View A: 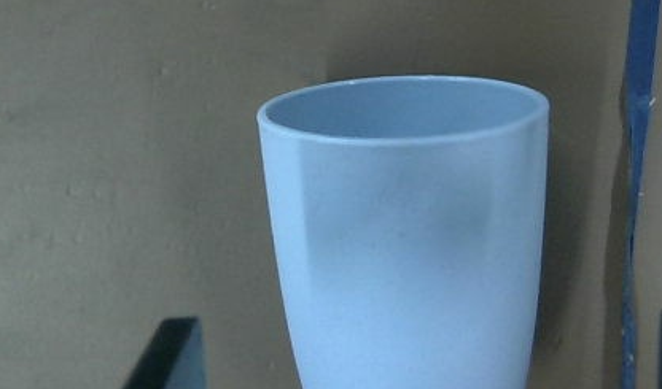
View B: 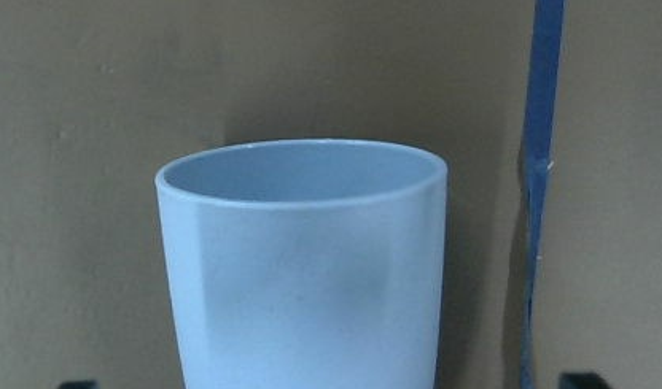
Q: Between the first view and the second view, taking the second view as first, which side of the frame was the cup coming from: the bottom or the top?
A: the bottom
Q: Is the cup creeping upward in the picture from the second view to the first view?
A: yes
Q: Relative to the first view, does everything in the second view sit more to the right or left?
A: left
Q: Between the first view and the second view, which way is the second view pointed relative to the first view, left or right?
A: right
